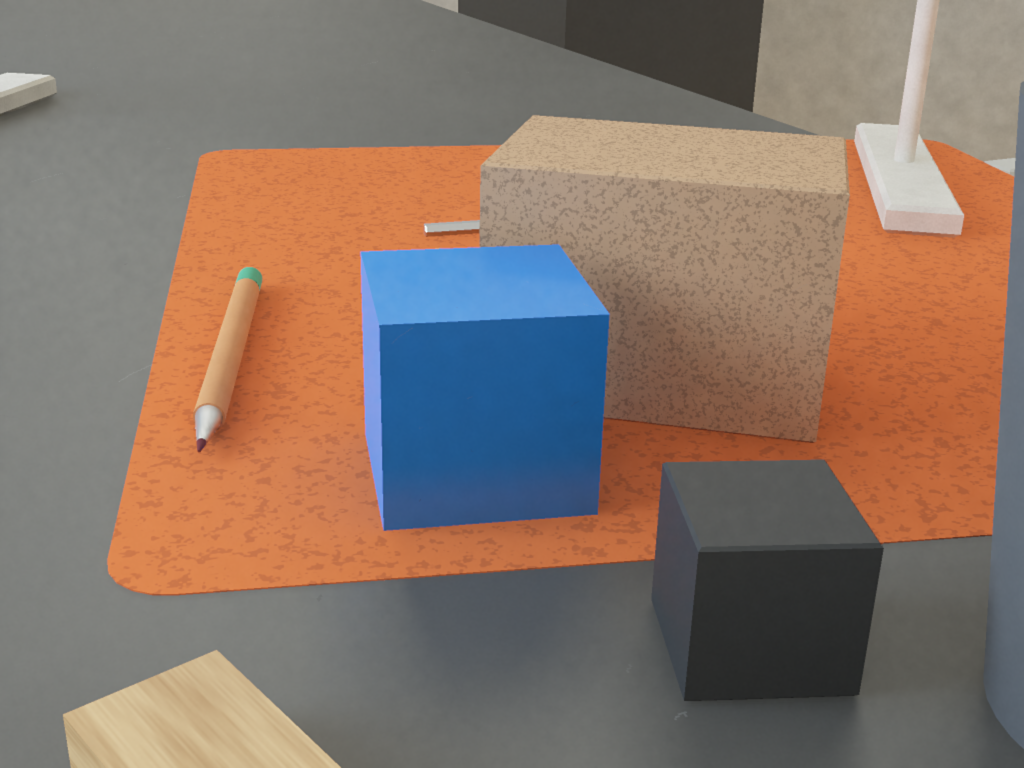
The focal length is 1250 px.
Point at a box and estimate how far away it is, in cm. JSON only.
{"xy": [689, 260], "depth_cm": 31.7}
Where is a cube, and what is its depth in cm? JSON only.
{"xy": [763, 580], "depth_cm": 22.1}
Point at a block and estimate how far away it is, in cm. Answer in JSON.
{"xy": [482, 385], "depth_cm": 27.3}
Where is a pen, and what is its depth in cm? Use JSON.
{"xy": [226, 357], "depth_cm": 35.2}
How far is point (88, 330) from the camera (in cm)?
39.1
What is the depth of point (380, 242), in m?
0.479
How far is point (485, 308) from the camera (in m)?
0.273
